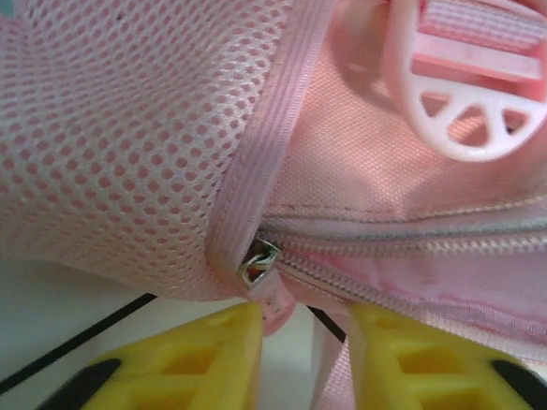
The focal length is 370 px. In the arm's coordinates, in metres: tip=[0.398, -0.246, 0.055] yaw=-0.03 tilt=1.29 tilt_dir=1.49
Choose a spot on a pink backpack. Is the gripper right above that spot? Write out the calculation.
Pink backpack: at (238, 96)
Going straight down, the gripper lands at: (277, 385)
Offset right in the picture ≈ -0.024 m
Offset up in the picture ≈ 0.032 m
Picture right, in the arm's axes = (cos(yaw), sin(yaw)) = (cos(-0.03), sin(-0.03)) = (1.000, -0.030)
Picture up, in the arm's axes = (-sin(yaw), cos(yaw)) = (0.030, 1.000)
Move = offset right × picture right + offset up × picture up = -0.024 × (1.000, -0.030) + 0.032 × (0.030, 1.000) = (-0.023, 0.033) m
Goal = tip + move = (0.398, -0.246) + (-0.023, 0.033) = (0.375, -0.213) m
Length of the move = √((-0.023)² + 0.033²) = 0.040 m
Lined up (within 0.02 m)? 0.040 ≥ 0.02, so no
